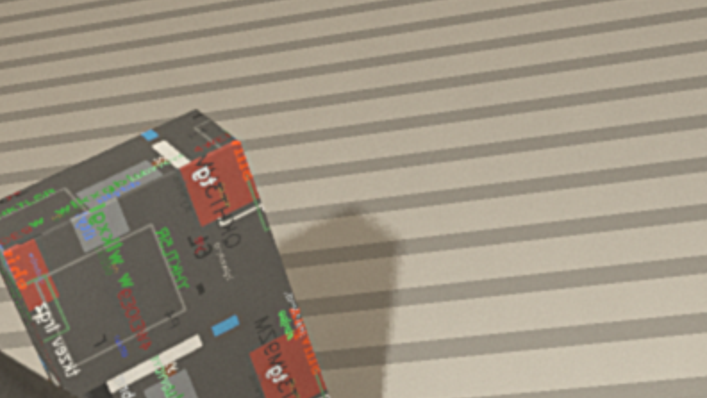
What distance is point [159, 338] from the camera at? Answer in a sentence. The distance from the camera to point [159, 338] comes out to 56.2 cm.
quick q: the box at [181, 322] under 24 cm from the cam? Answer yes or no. no
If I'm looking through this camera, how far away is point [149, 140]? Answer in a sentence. From where the picture was taken, point [149, 140] is about 57.0 cm away.
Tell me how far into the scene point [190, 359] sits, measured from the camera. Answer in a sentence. The range from the camera to point [190, 359] is 57.1 cm.
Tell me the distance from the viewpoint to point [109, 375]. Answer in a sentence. The photo places point [109, 375] at a depth of 55.8 cm.
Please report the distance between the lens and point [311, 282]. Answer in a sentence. The camera depth at point [311, 282] is 80.1 cm.
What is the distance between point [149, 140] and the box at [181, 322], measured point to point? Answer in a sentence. distance from point [149, 140] to the box at [181, 322] is roughly 6.7 cm
